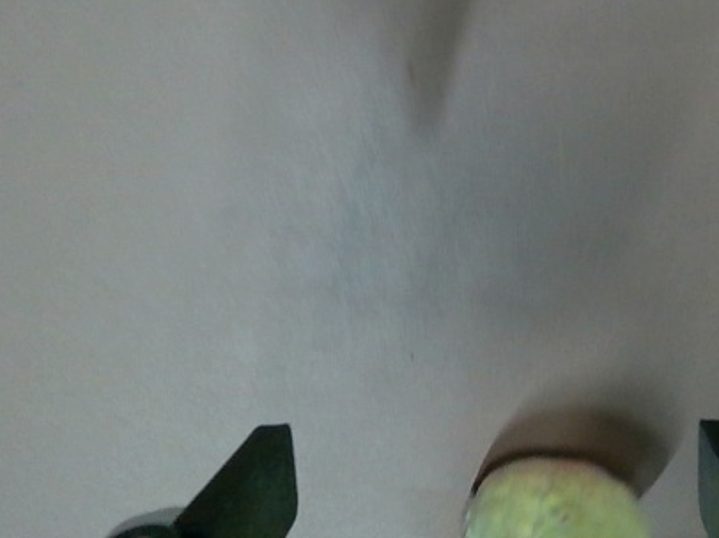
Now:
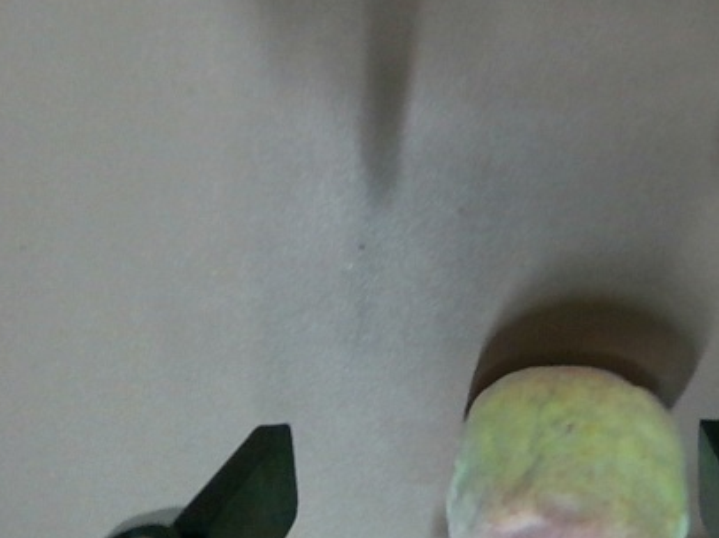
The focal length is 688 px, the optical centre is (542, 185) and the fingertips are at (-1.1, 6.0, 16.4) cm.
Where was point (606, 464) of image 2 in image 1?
out of view
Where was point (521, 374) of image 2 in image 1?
[528, 463]
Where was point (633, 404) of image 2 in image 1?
[614, 500]
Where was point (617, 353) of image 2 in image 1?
[605, 449]
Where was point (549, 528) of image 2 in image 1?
out of view
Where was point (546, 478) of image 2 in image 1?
out of view
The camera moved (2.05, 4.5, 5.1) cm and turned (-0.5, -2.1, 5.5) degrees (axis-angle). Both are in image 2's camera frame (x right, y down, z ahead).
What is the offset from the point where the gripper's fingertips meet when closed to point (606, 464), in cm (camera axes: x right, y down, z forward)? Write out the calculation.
Same point in image 1: out of view, so can't triangulate
Depth by eye: about 17.3 cm
Right of the camera = (x - centre x) * depth / focal length = (606 - 542) * 17.3 / 688 = 1.6 cm
Down from the camera = (y - centre y) * depth / focal length = (464 - 185) * 17.3 / 688 = 7.0 cm
From the fingertips = (right, down, depth) - fingertips = (1.6, 7.0, 17.3) - (-1.1, 6.0, 16.4) = (2.7, 1.0, 0.9) cm
Would closing now pinch that exact spot? maybe
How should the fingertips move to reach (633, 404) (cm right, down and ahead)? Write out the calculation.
Same point in image 1: (614, 500)
Lens distortion: small
With the camera's turn undone = (614, 500) rotated by (0.5, 2.1, -5.5) degrees = (669, 485)
Parallax in y = 485 - 404 = 81 px
Pixels from centre = 485 - 185 = 300 px
Depth = (focal length * move down - pixels from centre * move ahead) / parallax = (688 * 4.5 - 300 * 5.1) / 81 = (3096 - 1530) / 81 = 1566 / 81 = 19.3 cm
Right of the camera = (x - centre x) * depth / focal length = (633 - 542) * 19.3 / 688 = 2.6 cm
Down from the camera = (y - centre y) * depth / focal length = (404 - 185) * 19.3 / 688 = 6.1 cm
From the fingertips = (right, down, depth) - fingertips = (2.6, 6.1, 19.3) - (-1.1, 6.0, 16.4) = (3.7, 0.1, 2.9) cm
Would closing now pinch that exact spot? no
